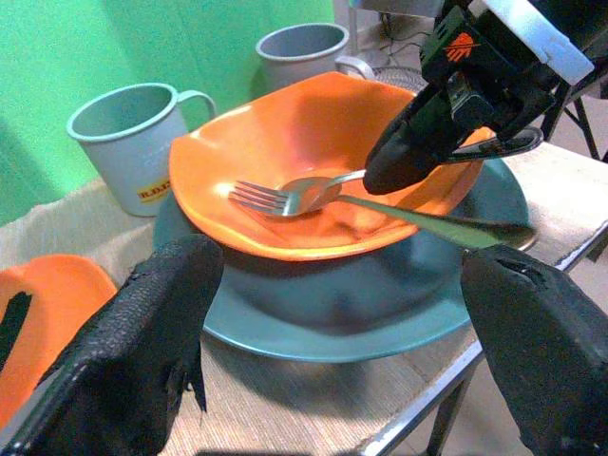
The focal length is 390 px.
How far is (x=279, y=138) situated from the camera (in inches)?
12.16

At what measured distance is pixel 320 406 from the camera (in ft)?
0.64

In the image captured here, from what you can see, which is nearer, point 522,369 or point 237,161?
point 522,369

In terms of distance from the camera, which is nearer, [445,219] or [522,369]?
[522,369]

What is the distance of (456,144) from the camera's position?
0.604 feet

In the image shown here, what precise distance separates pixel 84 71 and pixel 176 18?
9.3 centimetres

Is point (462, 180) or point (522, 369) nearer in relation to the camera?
point (522, 369)

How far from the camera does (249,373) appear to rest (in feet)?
0.69

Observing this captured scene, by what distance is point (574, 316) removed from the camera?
0.06m

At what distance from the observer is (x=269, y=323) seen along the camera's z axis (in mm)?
203

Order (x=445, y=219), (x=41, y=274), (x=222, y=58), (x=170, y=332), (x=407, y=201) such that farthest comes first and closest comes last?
1. (x=222, y=58)
2. (x=41, y=274)
3. (x=407, y=201)
4. (x=445, y=219)
5. (x=170, y=332)

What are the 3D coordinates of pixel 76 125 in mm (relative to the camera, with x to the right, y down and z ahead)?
(-176, -81, 298)

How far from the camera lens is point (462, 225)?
166 millimetres

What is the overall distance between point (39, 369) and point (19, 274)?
85 millimetres

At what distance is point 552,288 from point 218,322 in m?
0.16

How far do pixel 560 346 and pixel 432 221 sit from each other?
0.12 m

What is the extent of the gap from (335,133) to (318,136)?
1.4 centimetres

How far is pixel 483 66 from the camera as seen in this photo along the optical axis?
150 mm

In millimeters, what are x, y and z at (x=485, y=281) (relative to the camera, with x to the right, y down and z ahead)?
(41, 11, 88)

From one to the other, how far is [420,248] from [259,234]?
0.327ft

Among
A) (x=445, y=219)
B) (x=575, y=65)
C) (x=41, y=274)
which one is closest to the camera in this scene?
(x=575, y=65)

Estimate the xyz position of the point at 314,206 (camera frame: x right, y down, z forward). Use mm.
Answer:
(6, -17, 267)

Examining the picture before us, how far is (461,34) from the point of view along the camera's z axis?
14.6cm
